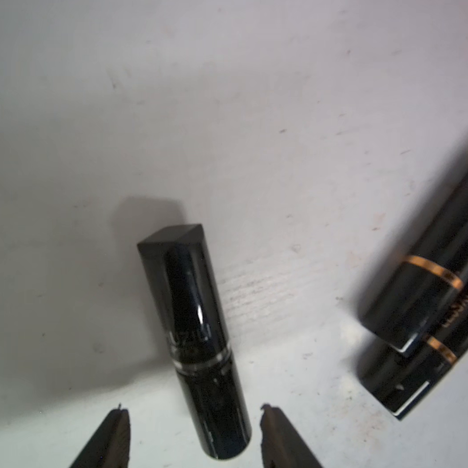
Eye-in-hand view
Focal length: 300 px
forward gap from the jaw tips along the approach axis to the black lipstick located at 402,380: 2.2 centimeters
the black lipstick located at 402,380 side relative to gripper (left/right): right
